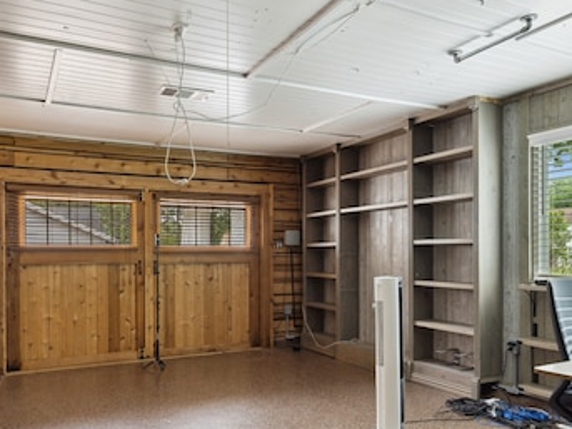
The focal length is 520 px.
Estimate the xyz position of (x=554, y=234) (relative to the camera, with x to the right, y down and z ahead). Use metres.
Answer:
(2.24, 0.18, 4.43)

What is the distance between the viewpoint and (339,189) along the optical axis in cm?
648

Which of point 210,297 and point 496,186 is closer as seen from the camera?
point 496,186

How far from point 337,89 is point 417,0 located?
1532mm

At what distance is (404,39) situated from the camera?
3434 mm

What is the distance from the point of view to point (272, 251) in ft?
22.9

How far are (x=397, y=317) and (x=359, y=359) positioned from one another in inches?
100

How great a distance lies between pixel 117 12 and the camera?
2967mm

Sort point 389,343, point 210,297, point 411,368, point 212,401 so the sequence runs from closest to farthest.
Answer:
1. point 389,343
2. point 212,401
3. point 411,368
4. point 210,297

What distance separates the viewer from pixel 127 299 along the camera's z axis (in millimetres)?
6036

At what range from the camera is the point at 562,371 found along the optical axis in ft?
7.08

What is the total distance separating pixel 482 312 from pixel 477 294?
0.54 feet

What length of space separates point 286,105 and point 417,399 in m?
2.86

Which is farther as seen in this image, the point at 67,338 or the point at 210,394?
the point at 67,338

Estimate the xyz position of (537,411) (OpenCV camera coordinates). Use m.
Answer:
(1.90, 1.49, 3.88)

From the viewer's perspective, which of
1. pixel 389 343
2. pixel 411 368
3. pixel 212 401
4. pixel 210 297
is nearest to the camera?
pixel 389 343

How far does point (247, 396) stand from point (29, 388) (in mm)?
2153

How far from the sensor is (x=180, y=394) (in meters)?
4.63

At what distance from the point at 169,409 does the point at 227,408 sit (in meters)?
0.48

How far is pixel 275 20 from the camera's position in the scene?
10.2ft

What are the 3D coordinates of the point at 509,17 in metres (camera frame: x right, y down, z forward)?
(1.28, -1.12, 3.15)

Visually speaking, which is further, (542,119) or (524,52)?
(542,119)

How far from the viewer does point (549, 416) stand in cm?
380
